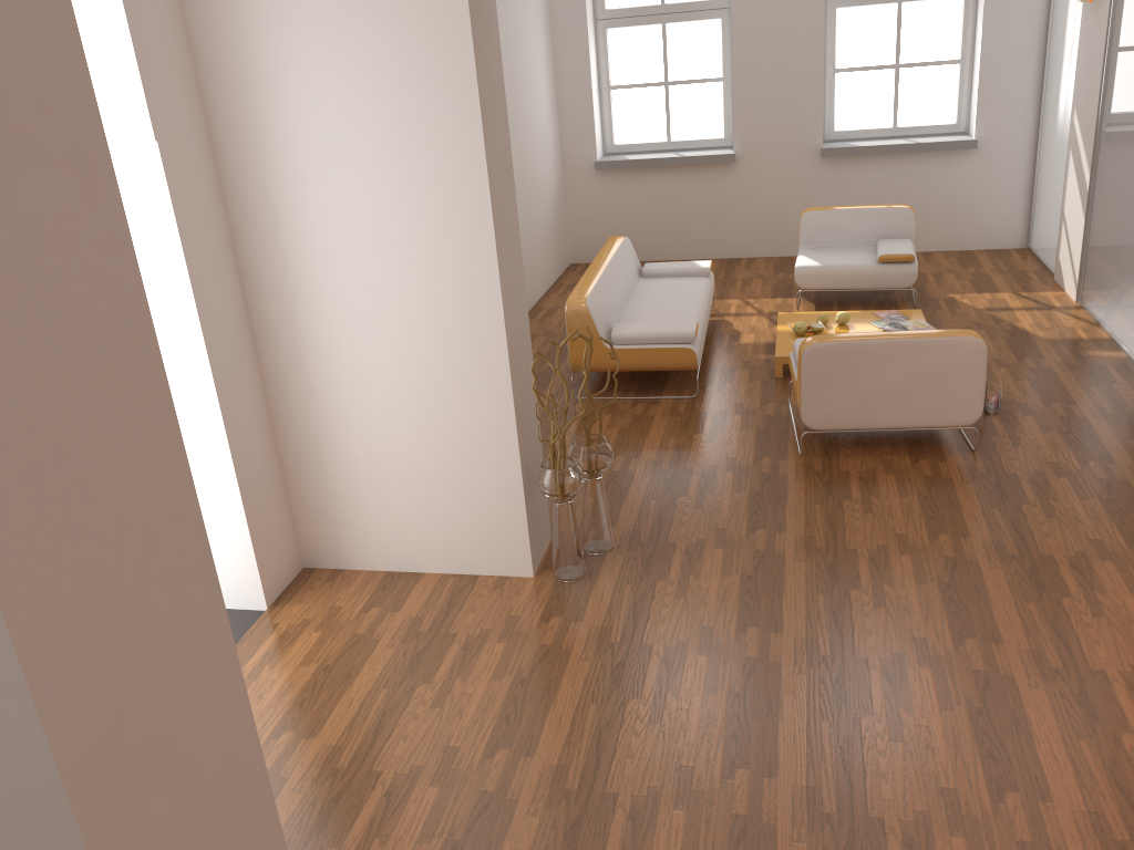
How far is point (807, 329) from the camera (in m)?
6.717
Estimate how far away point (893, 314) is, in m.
6.929
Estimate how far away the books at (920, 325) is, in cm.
663.7
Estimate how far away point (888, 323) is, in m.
6.781
